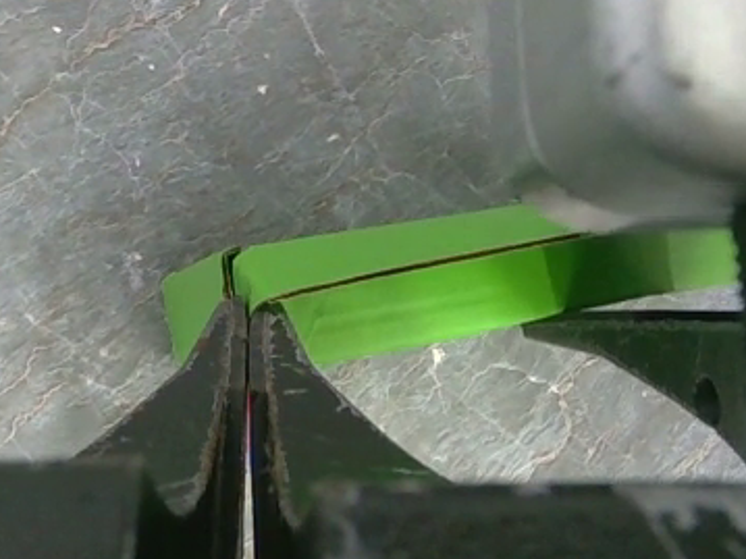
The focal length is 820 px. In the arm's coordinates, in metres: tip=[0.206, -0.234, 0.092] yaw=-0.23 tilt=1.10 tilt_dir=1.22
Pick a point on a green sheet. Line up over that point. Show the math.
Green sheet: at (383, 289)
Where the gripper would land: (183, 352)
Offset right in the picture ≈ 0.028 m
Offset up in the picture ≈ 0.009 m
Picture right, in the arm's axes = (cos(yaw), sin(yaw)) = (cos(-0.23), sin(-0.23)) = (0.974, -0.228)
Picture up, in the arm's axes = (-sin(yaw), cos(yaw)) = (0.228, 0.974)
Move = offset right × picture right + offset up × picture up = 0.028 × (0.974, -0.228) + 0.009 × (0.228, 0.974) = (0.029, 0.002) m
Target = tip + move = (0.206, -0.234) + (0.029, 0.002) = (0.235, -0.232) m
Distance to move = √(0.029² + 0.002²) = 0.029 m
Lined up before moving (within 0.02 m)? 0.029 ≥ 0.02, so no
